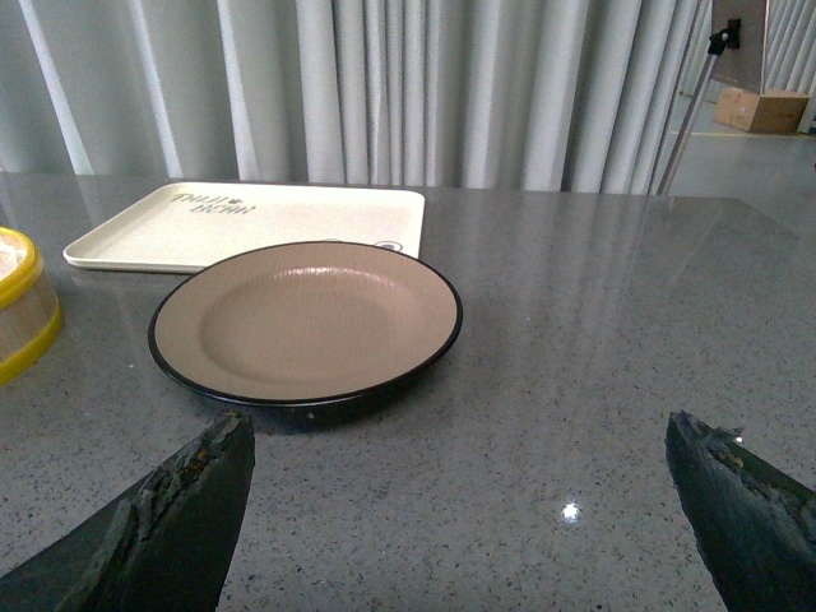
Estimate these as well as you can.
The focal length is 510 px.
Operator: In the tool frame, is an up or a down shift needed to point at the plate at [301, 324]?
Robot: down
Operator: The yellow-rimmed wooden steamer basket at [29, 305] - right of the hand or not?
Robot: no
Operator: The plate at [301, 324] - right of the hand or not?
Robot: no
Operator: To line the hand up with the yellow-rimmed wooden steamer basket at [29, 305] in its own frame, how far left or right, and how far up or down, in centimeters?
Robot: left by 29.5 centimeters, down by 11.6 centimeters
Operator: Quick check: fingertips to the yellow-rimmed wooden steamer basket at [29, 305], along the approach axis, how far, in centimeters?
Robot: roughly 25.4 centimeters
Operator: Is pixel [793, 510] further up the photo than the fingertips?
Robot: no
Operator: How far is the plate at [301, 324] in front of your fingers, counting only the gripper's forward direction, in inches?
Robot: roughly 10.3 inches
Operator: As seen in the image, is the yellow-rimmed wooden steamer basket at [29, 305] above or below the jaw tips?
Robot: above
